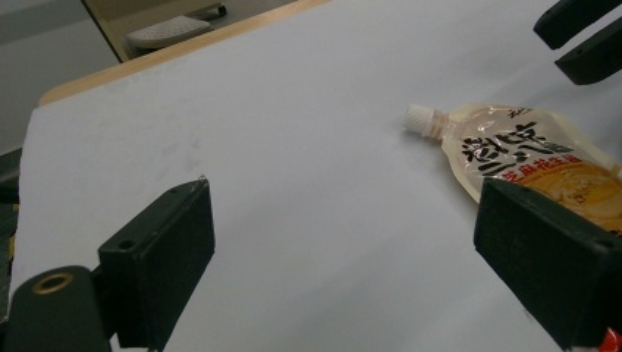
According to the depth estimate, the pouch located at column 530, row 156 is 185 millimeters from the camera.
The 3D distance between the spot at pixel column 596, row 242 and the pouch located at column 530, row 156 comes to 146 millimeters.
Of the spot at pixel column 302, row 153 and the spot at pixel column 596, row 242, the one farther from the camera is the spot at pixel column 302, row 153.
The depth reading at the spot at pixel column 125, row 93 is 315 millimeters.
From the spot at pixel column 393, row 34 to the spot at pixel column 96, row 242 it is 320 millimeters.
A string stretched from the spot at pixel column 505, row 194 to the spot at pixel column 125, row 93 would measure 341 millimeters.
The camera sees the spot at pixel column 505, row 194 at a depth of 83 millimeters.
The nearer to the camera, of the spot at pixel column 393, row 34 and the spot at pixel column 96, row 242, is the spot at pixel column 96, row 242.
